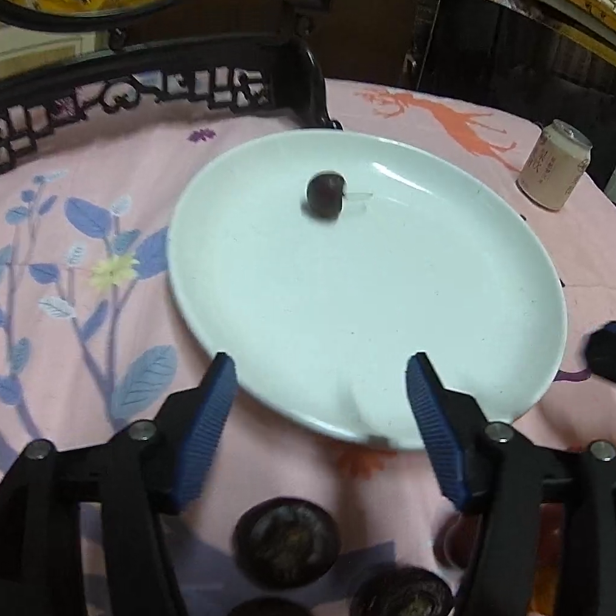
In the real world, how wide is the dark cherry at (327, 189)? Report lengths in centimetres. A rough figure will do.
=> It measures about 3 centimetres.
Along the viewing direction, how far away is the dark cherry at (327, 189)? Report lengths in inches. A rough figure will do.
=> 10 inches or so.
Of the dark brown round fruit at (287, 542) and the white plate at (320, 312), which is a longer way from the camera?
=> Probably the white plate.
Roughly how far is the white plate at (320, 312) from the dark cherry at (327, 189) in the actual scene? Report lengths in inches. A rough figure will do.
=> Around 3 inches.
